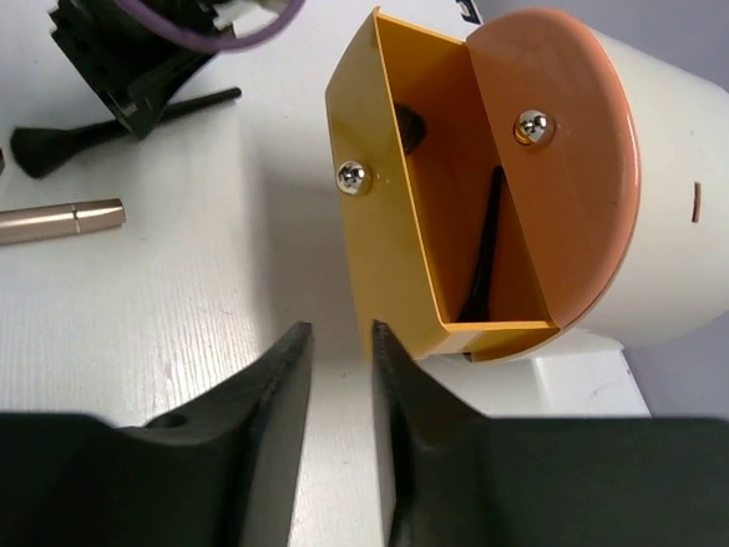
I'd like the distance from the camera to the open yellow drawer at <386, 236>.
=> 28.4 cm or so.
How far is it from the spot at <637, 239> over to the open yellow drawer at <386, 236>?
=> Looks like 13.1 cm.
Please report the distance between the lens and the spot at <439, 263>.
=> 35.5 cm.
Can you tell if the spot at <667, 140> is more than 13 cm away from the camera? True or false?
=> True.
